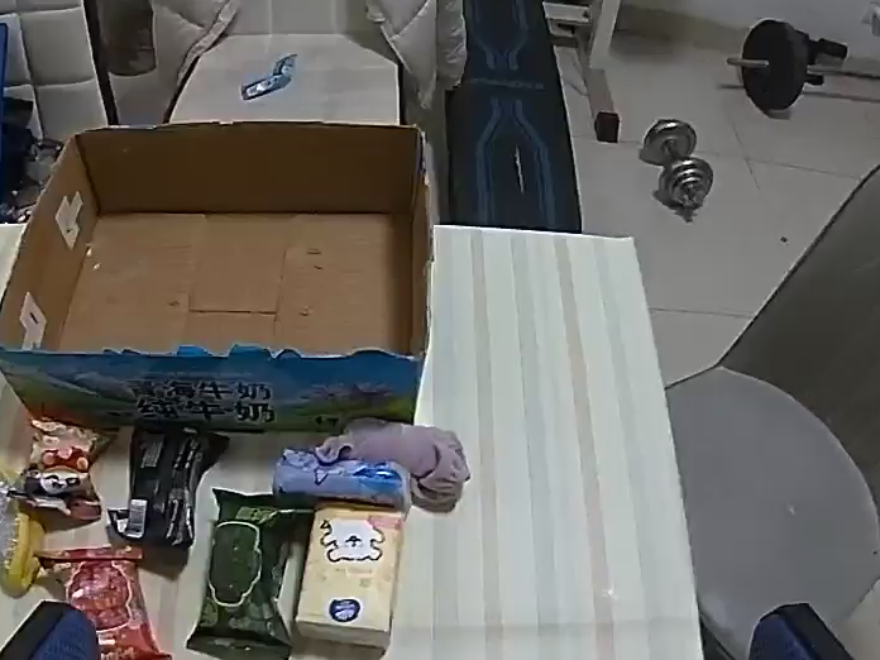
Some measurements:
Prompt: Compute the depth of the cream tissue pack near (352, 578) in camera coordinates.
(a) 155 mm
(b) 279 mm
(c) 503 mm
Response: c

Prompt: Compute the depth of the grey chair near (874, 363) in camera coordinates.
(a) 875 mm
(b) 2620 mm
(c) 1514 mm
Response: a

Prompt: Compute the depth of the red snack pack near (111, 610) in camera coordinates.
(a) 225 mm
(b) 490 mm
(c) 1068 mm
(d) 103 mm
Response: b

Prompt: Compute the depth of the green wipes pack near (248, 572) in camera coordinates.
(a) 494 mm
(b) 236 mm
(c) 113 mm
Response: a

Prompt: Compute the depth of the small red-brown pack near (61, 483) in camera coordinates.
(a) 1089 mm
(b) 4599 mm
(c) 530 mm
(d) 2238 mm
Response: c

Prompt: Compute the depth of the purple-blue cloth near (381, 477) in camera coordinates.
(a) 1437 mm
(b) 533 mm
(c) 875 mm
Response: b

